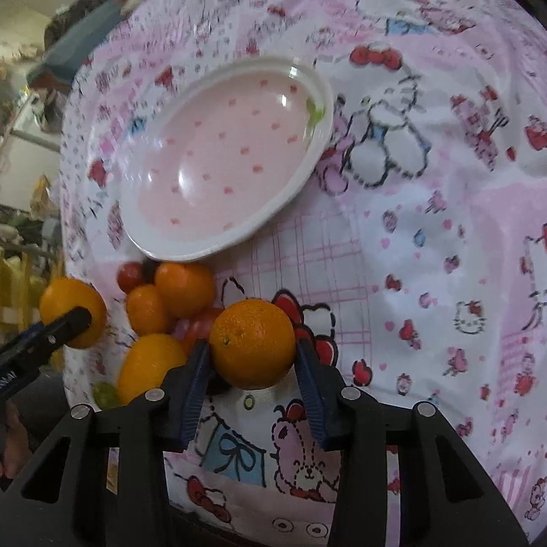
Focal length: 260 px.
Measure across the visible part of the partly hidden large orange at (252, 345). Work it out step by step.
Actual size ~ 4.2 cm
Endpoints: (245, 300), (260, 388)
Size in pixels = sqrt((260 - 245)**2 + (388 - 300)**2) = 89 px
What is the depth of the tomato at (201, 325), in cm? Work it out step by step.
Actual size ~ 3.4 cm
Endpoints: (186, 355), (211, 308)
Size in pixels = sqrt((211 - 186)**2 + (355 - 308)**2) = 53 px
Distance from the camera = focal length * actual size / size in pixels = 260 * 3.4 / 53 = 16.7 cm
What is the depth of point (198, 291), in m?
0.160
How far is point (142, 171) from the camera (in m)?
0.221
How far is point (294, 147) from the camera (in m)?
0.160
